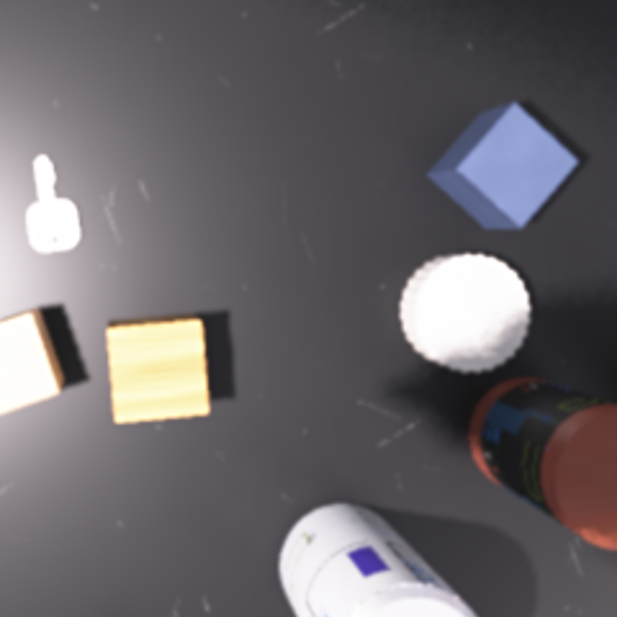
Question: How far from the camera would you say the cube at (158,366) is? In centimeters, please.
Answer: The depth is 43.3 centimeters.

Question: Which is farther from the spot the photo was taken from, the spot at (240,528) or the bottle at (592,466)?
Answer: The spot at (240,528) sits farther back.

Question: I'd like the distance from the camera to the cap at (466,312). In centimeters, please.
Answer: I'd estimate 48.6 centimeters.

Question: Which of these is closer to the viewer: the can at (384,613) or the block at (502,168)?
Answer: I'd say the can.

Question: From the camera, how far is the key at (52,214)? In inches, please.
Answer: Close to 18.0 inches.

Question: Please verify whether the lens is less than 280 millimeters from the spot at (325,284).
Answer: no

